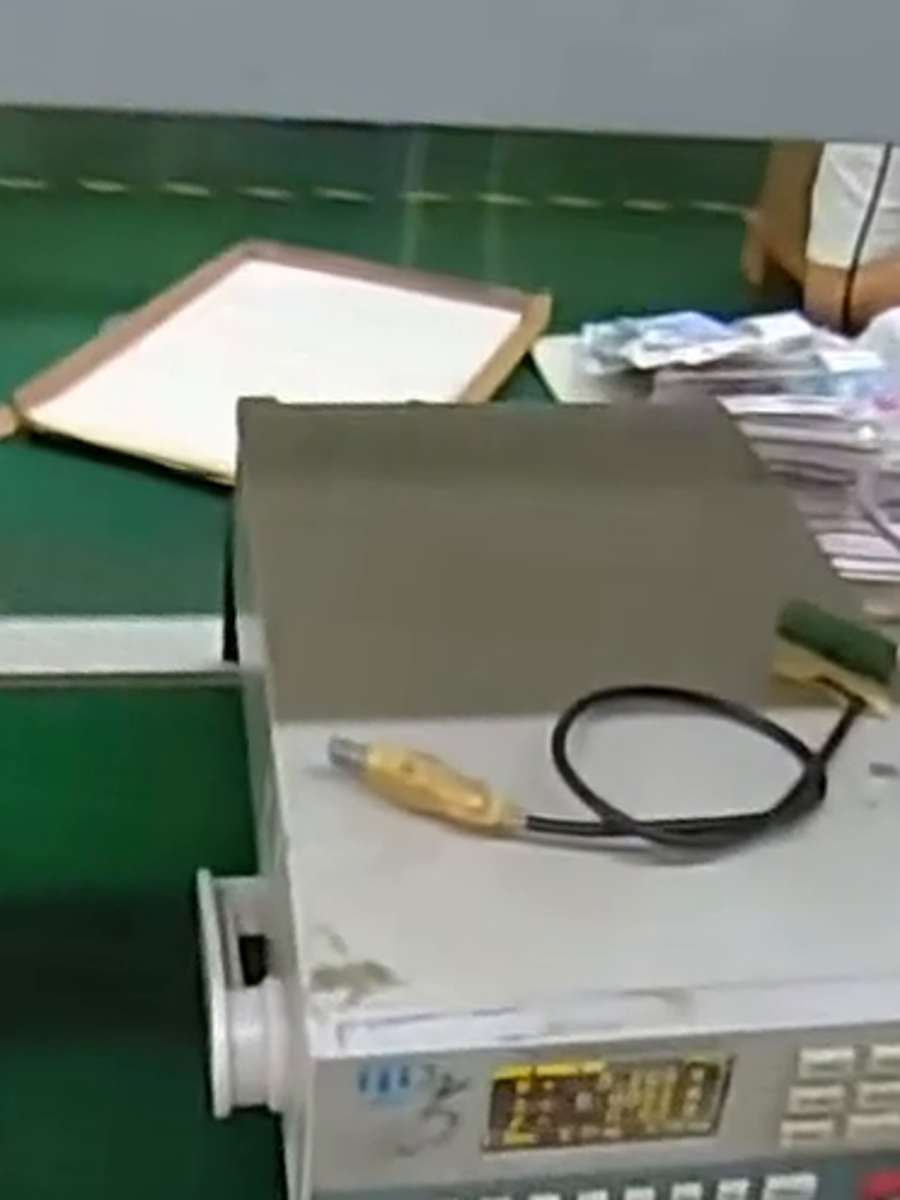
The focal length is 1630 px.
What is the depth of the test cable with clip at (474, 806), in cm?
48.9
